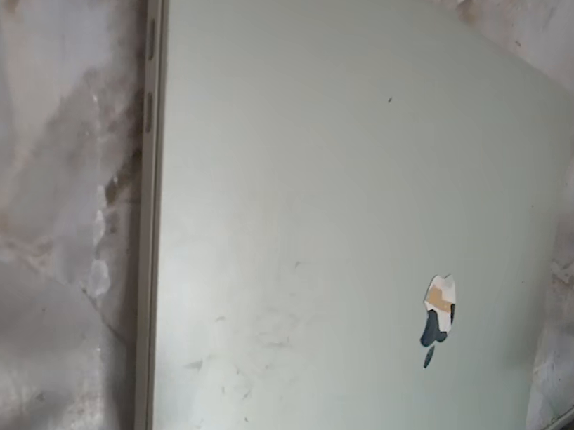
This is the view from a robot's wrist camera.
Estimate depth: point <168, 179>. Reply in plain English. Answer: From the lens, point <168, 179> is about 119mm away.
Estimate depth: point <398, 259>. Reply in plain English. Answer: From the lens, point <398, 259> is about 208mm away.
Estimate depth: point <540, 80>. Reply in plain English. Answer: From the lens, point <540, 80> is about 325mm away.
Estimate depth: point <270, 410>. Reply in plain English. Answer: From the lens, point <270, 410> is about 153mm away.
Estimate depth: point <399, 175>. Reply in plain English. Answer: From the lens, point <399, 175> is about 205mm away.
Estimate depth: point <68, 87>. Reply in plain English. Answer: From the lens, point <68, 87> is about 101mm away.
